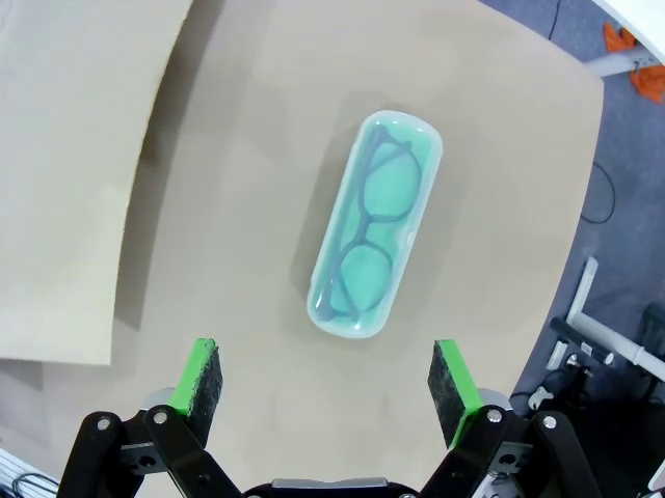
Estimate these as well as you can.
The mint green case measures 63 mm across.
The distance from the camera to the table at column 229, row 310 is 300 mm.
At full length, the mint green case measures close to 171 mm.
